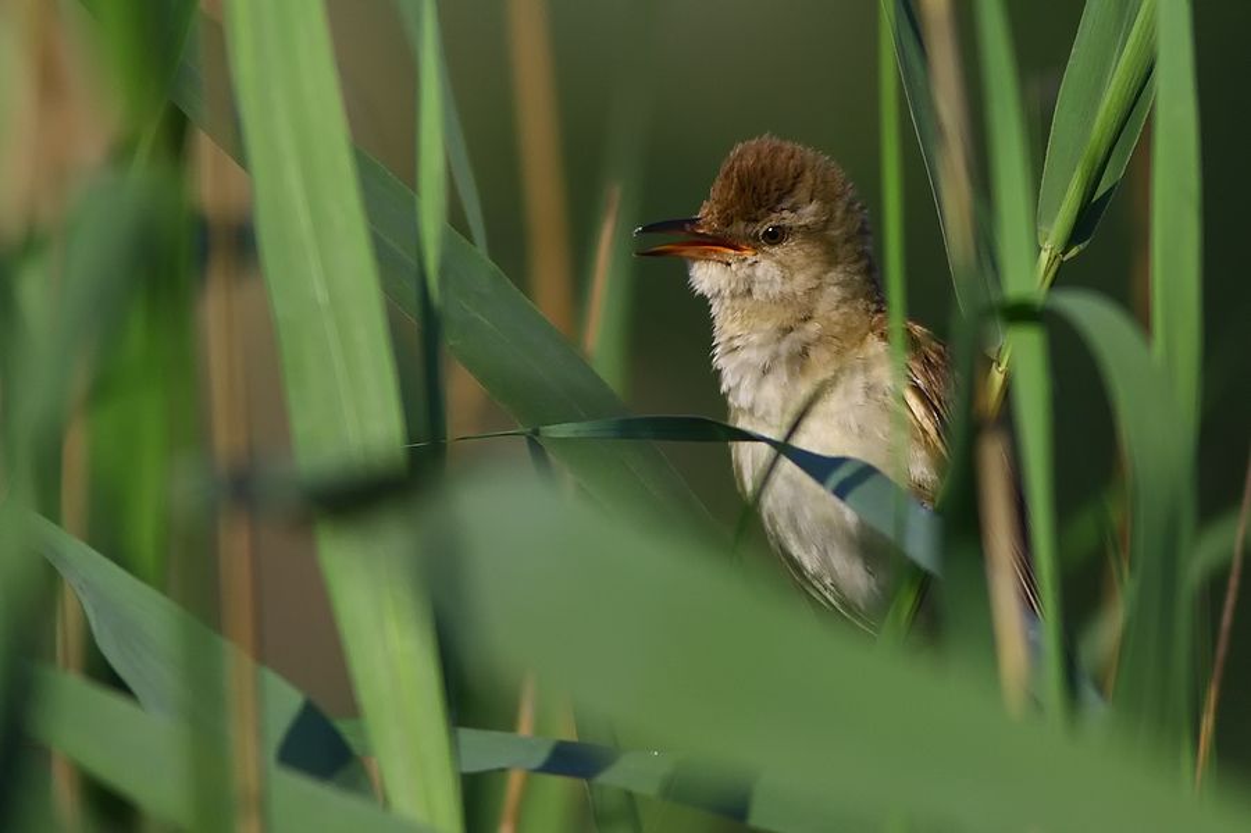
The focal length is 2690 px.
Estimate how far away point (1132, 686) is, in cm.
43.9
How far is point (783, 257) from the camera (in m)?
0.765
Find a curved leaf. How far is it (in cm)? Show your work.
Pixel: (186, 659)
Endpoints: (31, 531), (362, 785)
Size in pixels = √((362 - 31)² + (785 - 531)²) = 417 px
Real size ≈ 7.3 cm
Distance = focal length × real size / size in pixels = 2690 × 7.3 / 417 = 47.1 cm
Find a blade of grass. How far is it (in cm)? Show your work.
Pixel: (491, 334)
Endpoints: (186, 59), (708, 530)
Size in pixels = √((708 - 186)² + (530 - 59)²) = 703 px
Real size ≈ 13.4 cm
Distance = focal length × real size / size in pixels = 2690 × 13.4 / 703 = 51.3 cm
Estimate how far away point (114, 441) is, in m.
0.495
